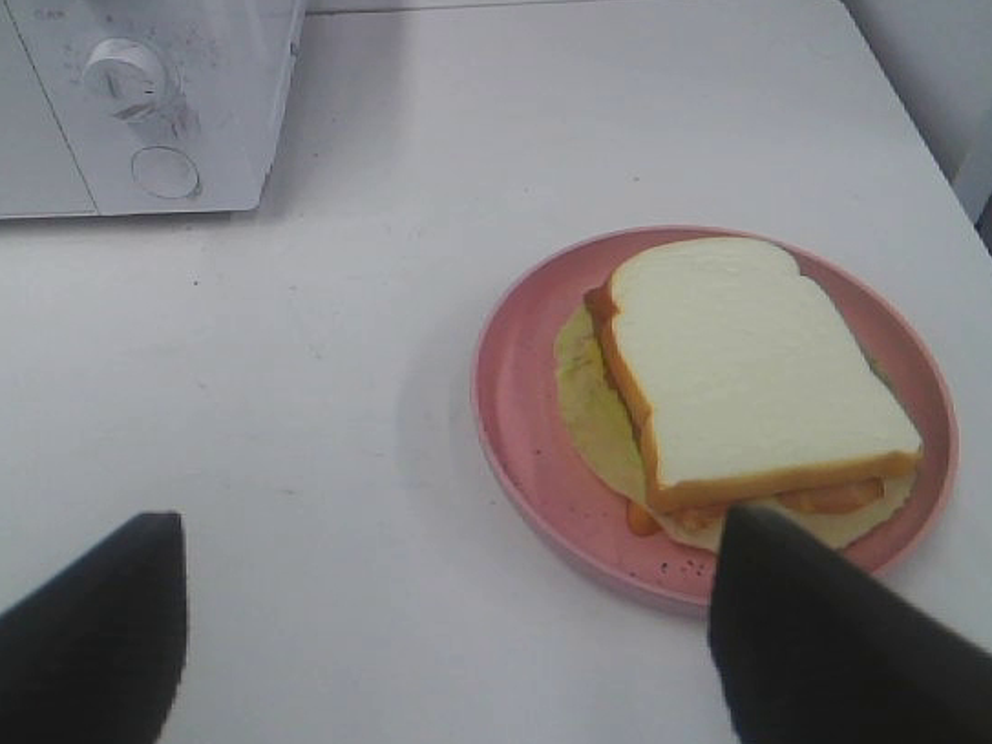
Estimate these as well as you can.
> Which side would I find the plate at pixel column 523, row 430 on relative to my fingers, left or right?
right
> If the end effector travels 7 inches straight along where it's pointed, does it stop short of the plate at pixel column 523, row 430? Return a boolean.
True
